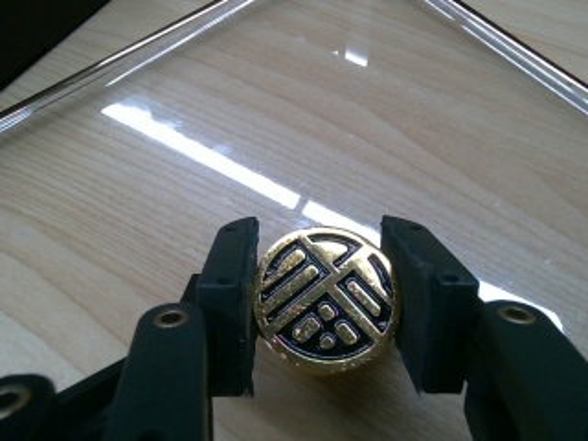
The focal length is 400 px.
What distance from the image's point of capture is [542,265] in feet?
0.396

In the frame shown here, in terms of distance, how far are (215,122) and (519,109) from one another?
11.2 cm

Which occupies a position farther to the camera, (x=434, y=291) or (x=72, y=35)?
(x=72, y=35)

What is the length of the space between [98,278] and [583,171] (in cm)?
16.1

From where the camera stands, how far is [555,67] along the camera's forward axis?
0.156 metres

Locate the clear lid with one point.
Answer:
(173,184)

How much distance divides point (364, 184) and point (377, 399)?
0.216 ft

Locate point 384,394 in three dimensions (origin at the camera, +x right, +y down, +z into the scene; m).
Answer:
(0.024, 0.046, 0.105)

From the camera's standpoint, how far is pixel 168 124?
0.482 feet

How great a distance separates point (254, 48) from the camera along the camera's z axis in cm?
16.5

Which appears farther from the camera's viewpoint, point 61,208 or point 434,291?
point 61,208

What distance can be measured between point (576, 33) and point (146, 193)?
0.597 feet

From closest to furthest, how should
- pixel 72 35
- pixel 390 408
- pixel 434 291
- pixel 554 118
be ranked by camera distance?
1. pixel 434 291
2. pixel 390 408
3. pixel 554 118
4. pixel 72 35

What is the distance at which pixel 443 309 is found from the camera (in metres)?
0.070

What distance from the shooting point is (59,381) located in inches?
4.22

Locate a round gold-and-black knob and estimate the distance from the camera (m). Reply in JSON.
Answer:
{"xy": [326, 300], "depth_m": 0.079}

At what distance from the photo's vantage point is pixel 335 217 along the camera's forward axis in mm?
129

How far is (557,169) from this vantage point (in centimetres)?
13.6

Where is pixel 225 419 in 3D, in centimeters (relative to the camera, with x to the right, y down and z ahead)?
(-1.8, 5.2, 10.3)
